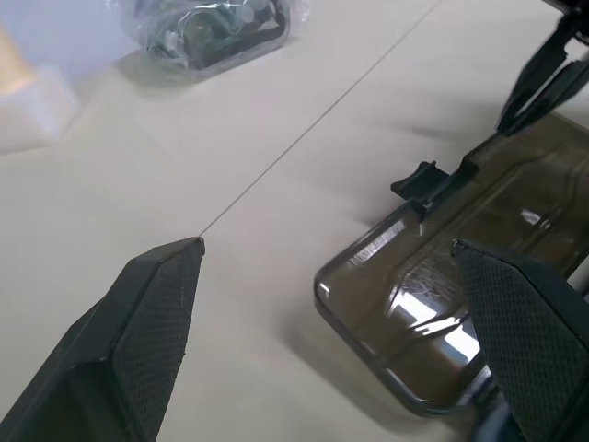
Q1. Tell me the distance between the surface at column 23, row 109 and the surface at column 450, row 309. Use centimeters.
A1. 43.4 cm

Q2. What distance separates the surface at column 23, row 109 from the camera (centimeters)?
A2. 37.1 cm

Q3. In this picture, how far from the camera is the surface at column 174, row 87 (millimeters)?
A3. 439 mm

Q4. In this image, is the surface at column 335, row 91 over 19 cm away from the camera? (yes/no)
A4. yes

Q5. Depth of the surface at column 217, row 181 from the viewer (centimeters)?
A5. 29.0 cm

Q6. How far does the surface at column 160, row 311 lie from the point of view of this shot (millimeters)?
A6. 72 mm

